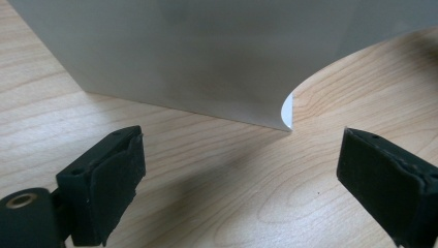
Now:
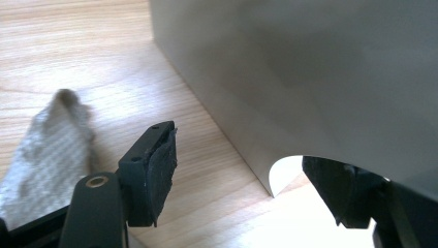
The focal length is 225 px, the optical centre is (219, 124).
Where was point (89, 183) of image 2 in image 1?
on the gripper
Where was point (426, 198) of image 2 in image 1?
on the gripper
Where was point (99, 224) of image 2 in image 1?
on the gripper
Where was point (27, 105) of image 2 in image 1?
out of view
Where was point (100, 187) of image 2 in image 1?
on the gripper
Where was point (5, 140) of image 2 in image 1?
out of view
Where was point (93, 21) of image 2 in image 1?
out of view
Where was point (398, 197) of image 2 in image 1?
on the gripper
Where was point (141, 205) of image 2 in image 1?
on the gripper
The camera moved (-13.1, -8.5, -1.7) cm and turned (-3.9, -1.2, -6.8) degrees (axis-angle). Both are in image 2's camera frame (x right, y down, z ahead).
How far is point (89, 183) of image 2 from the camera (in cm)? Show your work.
In image 1: it moves with the camera, so can't triangulate
Estimated depth ≈ 6.4 cm
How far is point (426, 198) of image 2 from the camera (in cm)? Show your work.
In image 1: it moves with the camera, so can't triangulate
Estimated depth ≈ 5.6 cm
